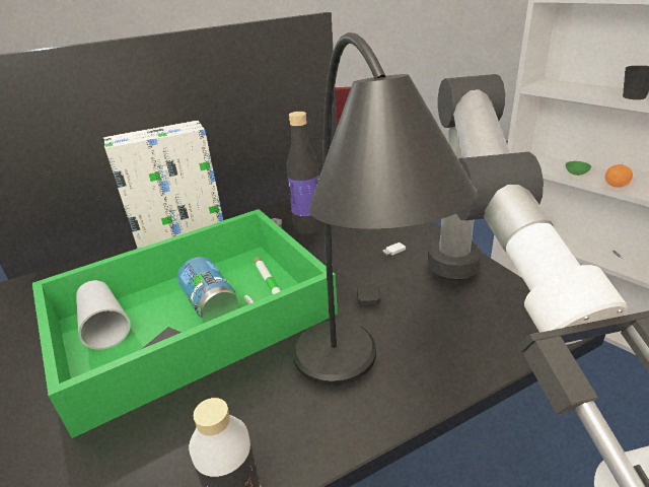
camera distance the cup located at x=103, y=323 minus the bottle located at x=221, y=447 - 30.5 cm
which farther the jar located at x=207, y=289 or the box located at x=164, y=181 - The box
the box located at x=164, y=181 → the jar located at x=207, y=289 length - 24.7 cm
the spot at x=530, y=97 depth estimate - 171.0 cm
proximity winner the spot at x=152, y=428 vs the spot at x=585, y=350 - The spot at x=152, y=428
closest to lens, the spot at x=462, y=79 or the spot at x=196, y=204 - The spot at x=462, y=79
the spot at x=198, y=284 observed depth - 69.8 cm
